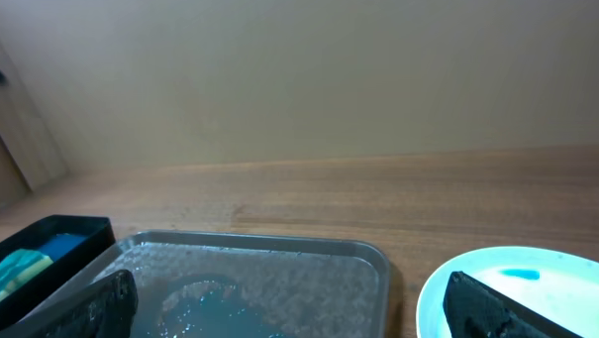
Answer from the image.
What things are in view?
A grey tray, a black box with blue and pale green things in it, a white dish with a teal mark, a wooden surface, a plain wall and gripper fingers.
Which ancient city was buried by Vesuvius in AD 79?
Pompeii
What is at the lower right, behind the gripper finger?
A round white dish
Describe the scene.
A wooden surface holds a dark grey tray that looks wet inside, with a black box and a white dish on either side. A plain pale wall stands behind it. Dark gripper fingers show at the lower edges of the view.
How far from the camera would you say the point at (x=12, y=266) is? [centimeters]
Somewhere near 44.5 cm.
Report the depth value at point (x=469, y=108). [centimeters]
Close to 53.3 cm.
